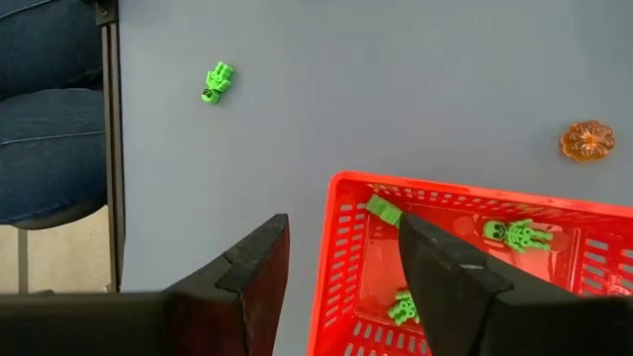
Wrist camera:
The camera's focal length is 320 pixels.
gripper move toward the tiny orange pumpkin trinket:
14 centimeters to the right, then 1 centimeter up, then 8 centimeters forward.
